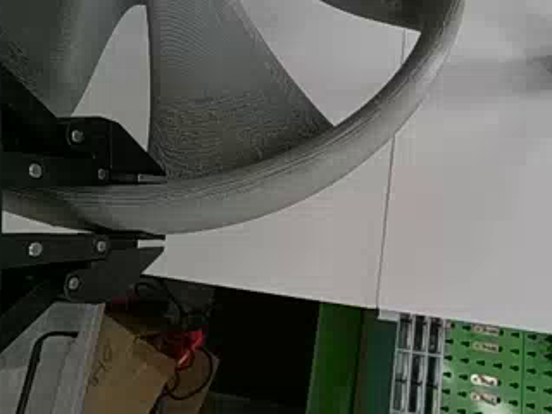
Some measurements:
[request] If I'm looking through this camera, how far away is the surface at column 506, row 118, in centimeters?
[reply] 38.7 centimeters
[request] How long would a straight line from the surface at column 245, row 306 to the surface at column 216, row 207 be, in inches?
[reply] 47.9 inches
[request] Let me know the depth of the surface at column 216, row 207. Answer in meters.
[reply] 0.129 meters
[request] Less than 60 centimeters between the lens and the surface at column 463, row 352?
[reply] nope
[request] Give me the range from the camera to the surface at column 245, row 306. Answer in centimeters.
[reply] 129.5 centimeters
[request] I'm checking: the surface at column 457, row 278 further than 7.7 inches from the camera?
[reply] yep
